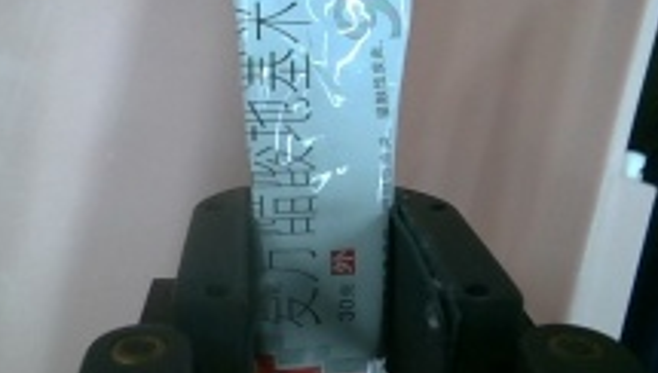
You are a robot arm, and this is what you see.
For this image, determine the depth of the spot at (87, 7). 20.1cm
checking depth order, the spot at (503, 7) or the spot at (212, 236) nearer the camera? the spot at (212, 236)
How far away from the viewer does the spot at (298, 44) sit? 9.0cm
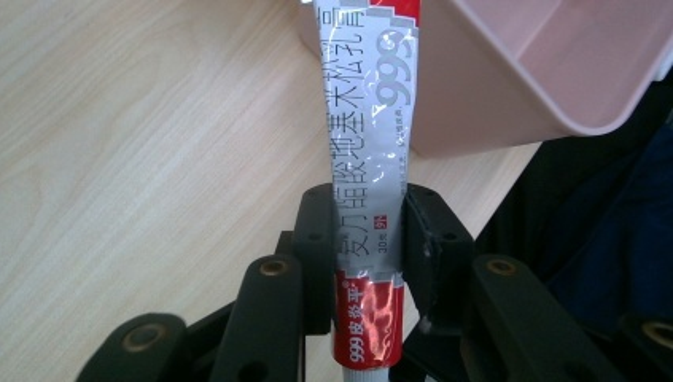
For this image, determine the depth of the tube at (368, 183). 9.3cm
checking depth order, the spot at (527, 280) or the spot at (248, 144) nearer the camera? the spot at (527, 280)
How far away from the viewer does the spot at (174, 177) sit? 21.5cm
